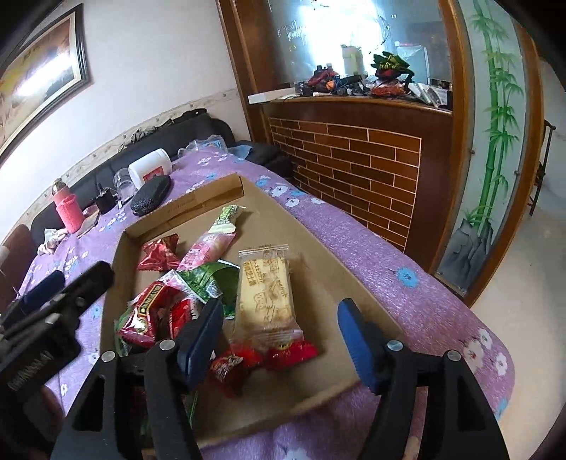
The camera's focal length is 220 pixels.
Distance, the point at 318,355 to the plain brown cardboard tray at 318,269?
around 7.5 cm
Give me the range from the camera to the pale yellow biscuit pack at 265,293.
around 14.7 cm
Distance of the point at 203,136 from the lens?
around 136.1 cm
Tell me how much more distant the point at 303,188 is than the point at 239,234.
around 96.4 cm
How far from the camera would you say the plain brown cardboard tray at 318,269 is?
around 18.5 cm
